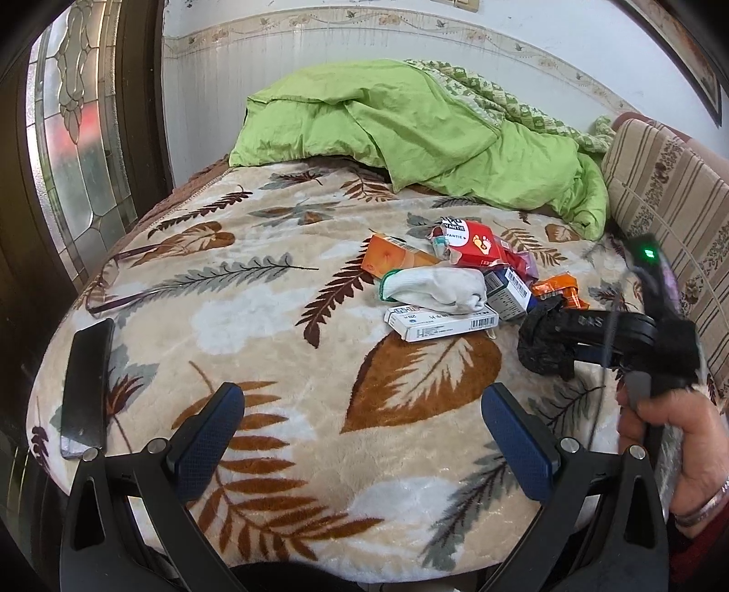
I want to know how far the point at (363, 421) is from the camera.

201mm or so.

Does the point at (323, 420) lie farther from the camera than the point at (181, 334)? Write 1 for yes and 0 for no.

0

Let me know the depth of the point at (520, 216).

The camera is 590mm from the point at (520, 216).

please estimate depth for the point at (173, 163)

The camera is 809mm from the point at (173, 163).

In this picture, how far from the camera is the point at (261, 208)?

469mm from the camera.

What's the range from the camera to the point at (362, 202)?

Roughly 513mm.

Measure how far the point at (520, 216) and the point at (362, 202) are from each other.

About 395mm.

